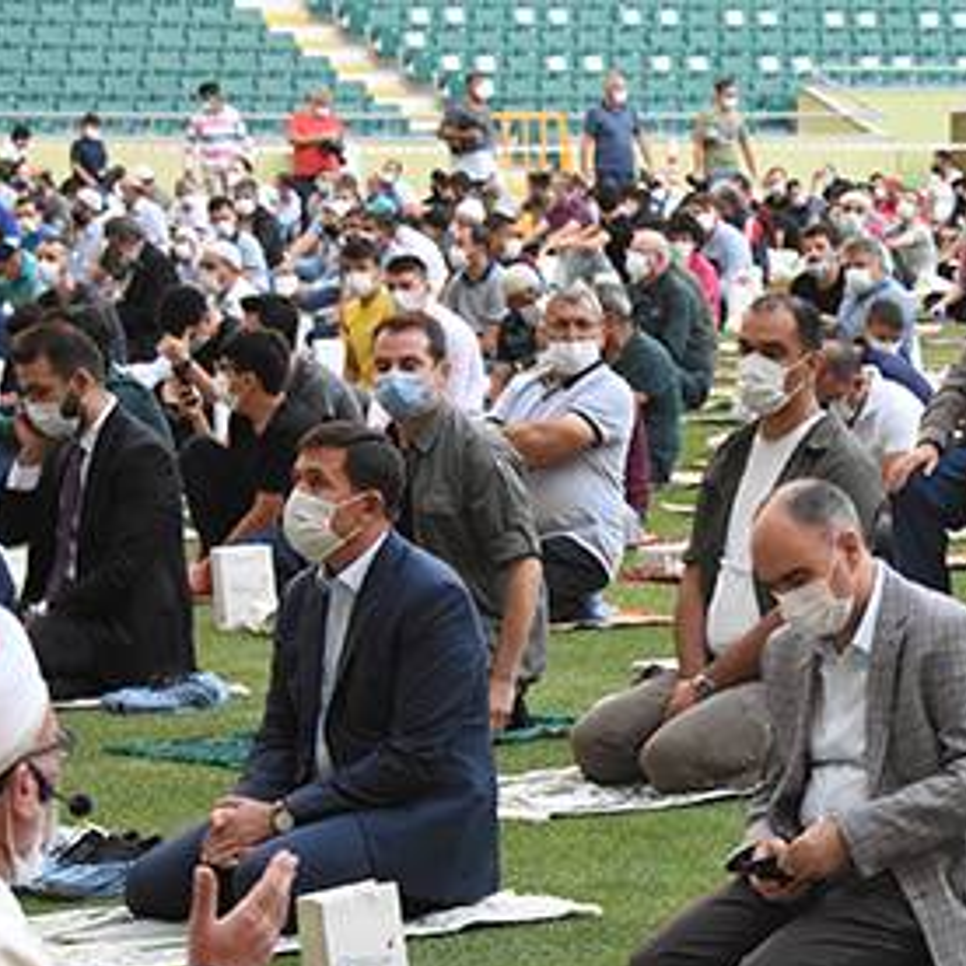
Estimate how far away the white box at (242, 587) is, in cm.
1541.4
